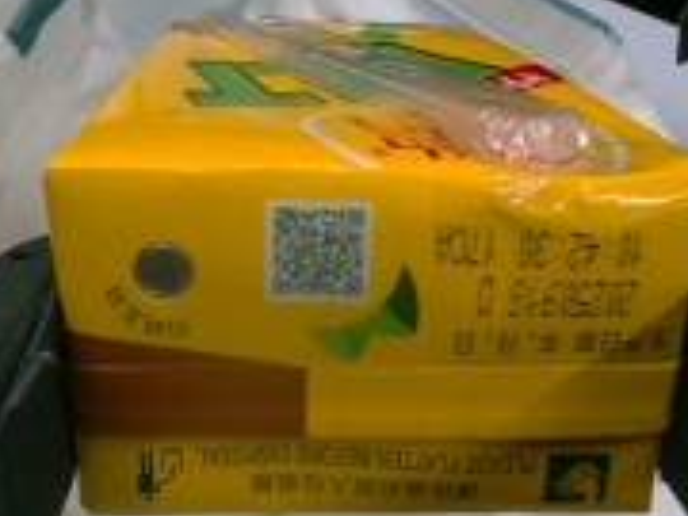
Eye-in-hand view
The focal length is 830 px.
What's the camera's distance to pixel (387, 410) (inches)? 3.3 in
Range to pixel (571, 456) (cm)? 8.5 cm
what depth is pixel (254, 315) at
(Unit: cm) 7.8 cm
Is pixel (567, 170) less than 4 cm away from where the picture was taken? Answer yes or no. no
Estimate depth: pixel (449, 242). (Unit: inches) 2.9 in
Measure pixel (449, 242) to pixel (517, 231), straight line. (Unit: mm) 6 mm
